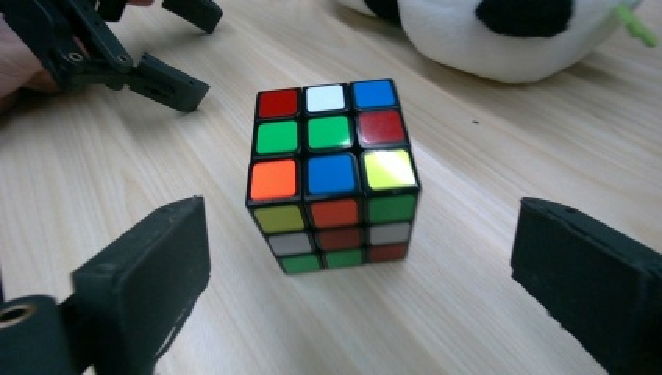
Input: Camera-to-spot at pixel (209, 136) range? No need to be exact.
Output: 21 cm
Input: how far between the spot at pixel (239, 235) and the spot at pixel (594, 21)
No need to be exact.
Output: 20 cm
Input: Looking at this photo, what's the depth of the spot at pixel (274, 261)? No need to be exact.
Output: 16 cm
